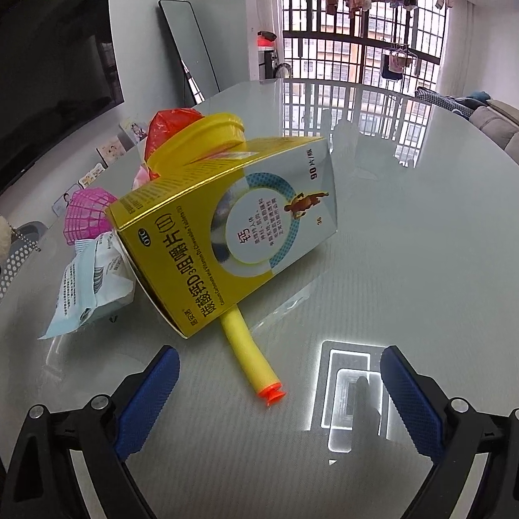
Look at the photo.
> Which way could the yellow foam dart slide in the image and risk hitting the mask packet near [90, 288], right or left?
Left
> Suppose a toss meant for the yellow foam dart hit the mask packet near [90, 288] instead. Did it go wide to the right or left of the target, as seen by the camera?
Left
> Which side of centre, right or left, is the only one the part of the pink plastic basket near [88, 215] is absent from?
Right
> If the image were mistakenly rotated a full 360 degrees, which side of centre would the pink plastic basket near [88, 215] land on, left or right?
Left
